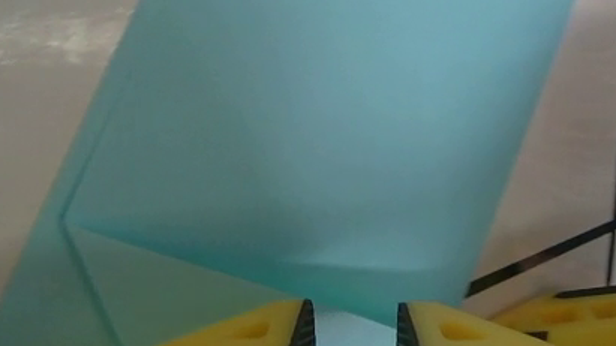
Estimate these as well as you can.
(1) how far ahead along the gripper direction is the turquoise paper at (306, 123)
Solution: Roughly 1.0 in.
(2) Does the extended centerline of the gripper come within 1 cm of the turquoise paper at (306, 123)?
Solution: no
